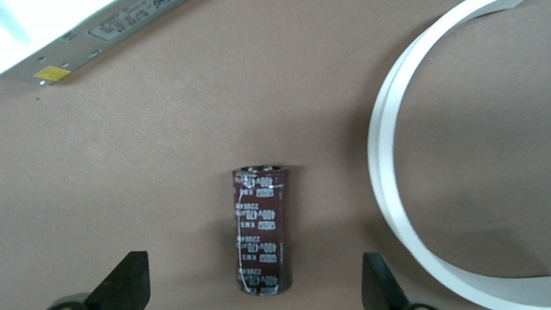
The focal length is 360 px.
1. The white C-shaped bracket, relative to the gripper: left side or right side?
(1) right (2) left
(1) right
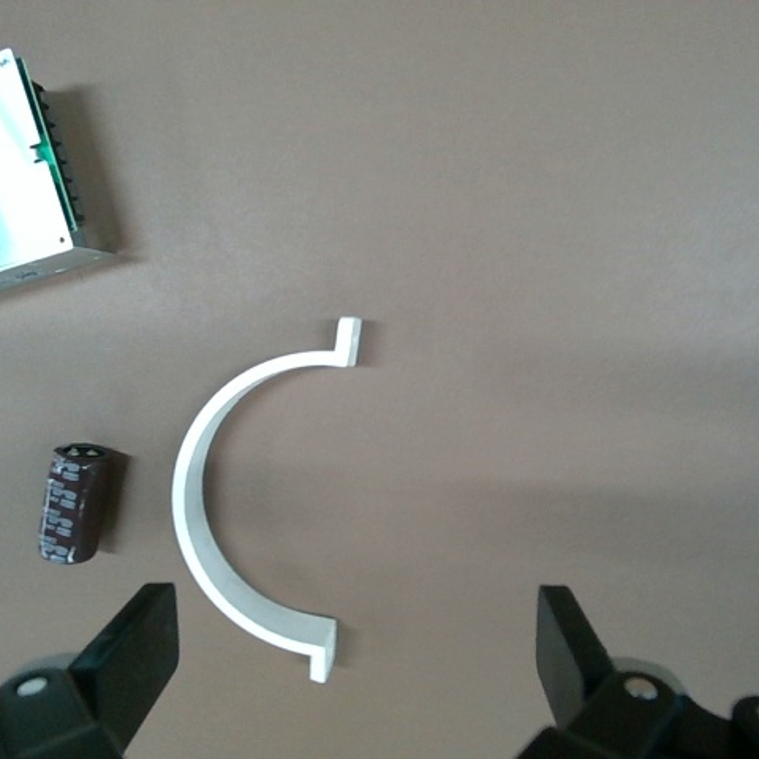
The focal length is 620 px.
2. The white C-shaped bracket, relative to the gripper: left side or right side?
(1) right (2) left
(2) left
